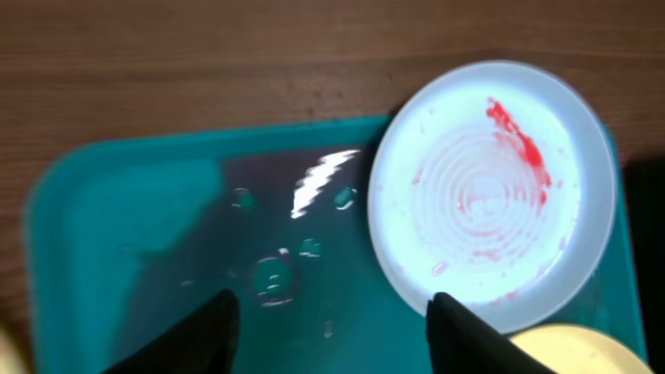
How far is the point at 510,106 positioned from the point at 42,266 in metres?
0.32

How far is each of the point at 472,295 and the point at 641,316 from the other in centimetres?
15.5

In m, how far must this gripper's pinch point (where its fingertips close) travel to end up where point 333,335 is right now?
0.16

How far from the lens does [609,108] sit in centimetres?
28.5

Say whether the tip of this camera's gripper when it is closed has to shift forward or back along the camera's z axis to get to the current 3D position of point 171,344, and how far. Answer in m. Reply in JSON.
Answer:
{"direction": "back", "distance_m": 0.032}

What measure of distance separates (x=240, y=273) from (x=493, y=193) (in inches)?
7.52

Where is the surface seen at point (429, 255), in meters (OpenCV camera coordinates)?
(0.068, 0.048, 0.242)

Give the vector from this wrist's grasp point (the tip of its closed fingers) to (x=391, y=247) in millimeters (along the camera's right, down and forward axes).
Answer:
(40, 7, 135)

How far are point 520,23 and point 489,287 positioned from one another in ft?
0.70

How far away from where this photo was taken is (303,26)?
0.24 m

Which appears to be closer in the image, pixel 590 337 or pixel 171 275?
pixel 171 275

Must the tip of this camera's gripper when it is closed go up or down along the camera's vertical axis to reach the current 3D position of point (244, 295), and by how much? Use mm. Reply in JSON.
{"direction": "down", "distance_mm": 39}

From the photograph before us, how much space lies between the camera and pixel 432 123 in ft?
0.78

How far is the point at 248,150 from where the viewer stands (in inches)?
9.06

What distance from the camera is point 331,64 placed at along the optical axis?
0.810 ft

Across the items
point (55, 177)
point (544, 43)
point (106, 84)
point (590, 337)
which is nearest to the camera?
point (55, 177)

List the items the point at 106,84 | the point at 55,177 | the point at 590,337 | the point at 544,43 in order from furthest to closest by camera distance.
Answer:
1. the point at 544,43
2. the point at 590,337
3. the point at 106,84
4. the point at 55,177

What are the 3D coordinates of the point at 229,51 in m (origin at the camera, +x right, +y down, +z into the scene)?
(-0.074, -0.096, 0.235)

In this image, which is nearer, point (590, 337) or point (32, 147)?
point (32, 147)

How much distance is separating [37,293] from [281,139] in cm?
17.1

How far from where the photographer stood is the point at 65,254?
0.21 meters

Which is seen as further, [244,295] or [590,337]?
[590,337]

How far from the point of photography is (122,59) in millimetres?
224

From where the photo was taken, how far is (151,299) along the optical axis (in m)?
0.22

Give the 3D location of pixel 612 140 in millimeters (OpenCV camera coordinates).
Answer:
(236, -40, 284)

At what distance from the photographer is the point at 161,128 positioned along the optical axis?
22.6cm

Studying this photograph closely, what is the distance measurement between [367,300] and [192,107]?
7.16 inches
